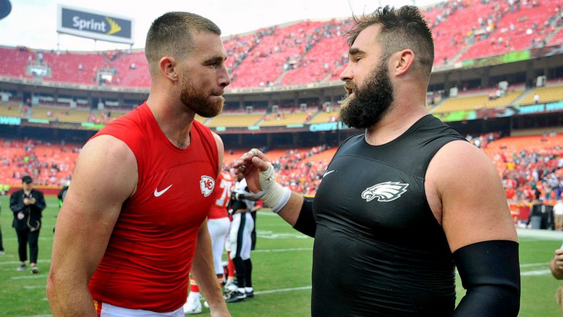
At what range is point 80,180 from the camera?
2.14m

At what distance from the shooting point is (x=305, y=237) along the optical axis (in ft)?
51.0

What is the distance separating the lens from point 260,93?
4781 cm

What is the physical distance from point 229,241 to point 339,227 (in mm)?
6651

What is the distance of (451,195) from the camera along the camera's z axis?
6.11ft

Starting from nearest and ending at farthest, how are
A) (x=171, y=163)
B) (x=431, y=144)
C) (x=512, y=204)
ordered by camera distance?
(x=431, y=144) < (x=171, y=163) < (x=512, y=204)

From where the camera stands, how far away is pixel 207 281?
9.89ft

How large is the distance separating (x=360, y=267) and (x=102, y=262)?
4.25 ft

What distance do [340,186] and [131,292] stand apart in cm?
120

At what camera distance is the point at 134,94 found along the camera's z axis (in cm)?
5297

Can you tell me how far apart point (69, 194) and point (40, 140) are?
5083 cm

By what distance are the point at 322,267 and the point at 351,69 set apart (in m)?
1.02

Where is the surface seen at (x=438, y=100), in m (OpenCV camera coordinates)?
(11.98, -4.38, 35.94)

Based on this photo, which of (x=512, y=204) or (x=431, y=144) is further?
(x=512, y=204)

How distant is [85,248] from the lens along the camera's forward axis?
2.15 metres

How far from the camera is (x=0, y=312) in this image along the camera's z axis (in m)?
6.43

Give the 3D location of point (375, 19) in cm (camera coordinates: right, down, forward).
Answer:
(49, -72, 246)

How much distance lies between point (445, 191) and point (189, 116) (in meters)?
1.50

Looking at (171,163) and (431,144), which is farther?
(171,163)

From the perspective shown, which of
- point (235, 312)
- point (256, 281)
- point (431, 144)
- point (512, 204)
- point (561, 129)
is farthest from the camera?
point (561, 129)

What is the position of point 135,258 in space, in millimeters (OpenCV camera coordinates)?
(-747, 512, 2416)

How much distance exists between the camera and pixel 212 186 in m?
2.84

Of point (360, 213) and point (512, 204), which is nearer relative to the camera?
point (360, 213)
